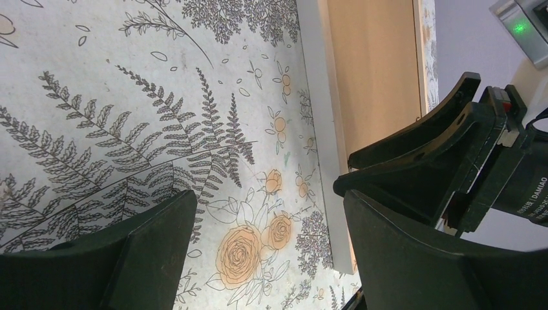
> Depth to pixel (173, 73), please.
0.148 m
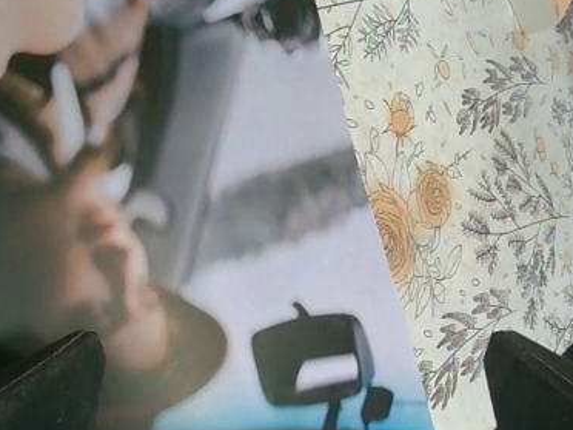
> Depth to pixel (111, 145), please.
0.182 m
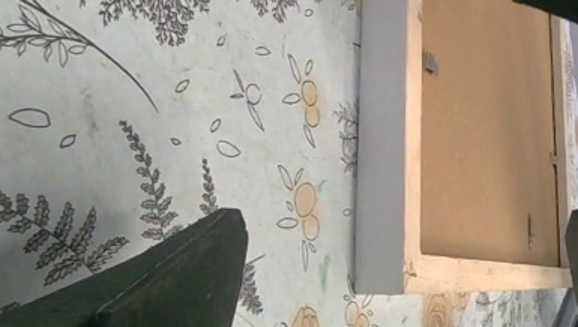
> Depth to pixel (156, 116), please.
0.167 m
